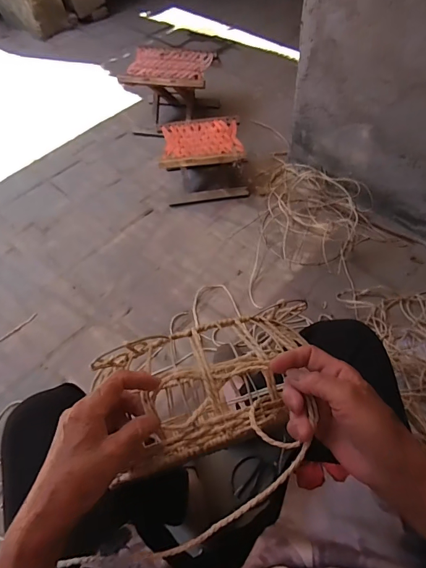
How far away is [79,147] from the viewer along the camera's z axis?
163.5 cm

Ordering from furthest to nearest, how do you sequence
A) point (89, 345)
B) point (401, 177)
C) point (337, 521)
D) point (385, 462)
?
point (401, 177)
point (89, 345)
point (337, 521)
point (385, 462)

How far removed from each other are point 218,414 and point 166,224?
3.285ft

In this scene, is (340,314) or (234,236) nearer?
(340,314)

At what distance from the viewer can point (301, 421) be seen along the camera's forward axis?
326 mm

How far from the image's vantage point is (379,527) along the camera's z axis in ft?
1.186

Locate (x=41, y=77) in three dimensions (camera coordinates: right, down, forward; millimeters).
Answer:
(-862, -1049, 2018)

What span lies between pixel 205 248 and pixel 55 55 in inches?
64.77

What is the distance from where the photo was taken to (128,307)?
113.0 cm

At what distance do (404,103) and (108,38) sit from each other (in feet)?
6.392

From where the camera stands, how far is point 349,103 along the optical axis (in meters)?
1.107

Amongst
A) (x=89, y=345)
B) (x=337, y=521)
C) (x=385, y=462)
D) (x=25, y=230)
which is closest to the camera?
(x=385, y=462)

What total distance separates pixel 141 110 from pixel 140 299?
109.6 cm

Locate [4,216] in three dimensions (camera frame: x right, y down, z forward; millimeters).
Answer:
(-734, -241, 1417)

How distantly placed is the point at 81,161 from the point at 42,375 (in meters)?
0.942

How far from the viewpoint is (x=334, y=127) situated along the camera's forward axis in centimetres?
120.3

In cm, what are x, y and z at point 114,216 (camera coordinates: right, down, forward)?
(-34.7, -24.1, 139.7)

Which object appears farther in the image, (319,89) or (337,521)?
(319,89)

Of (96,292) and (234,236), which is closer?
(96,292)

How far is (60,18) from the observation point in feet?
7.330

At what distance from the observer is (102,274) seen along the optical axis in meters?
1.175

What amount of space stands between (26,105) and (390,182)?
5.635 ft

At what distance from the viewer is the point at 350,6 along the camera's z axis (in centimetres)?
92.8
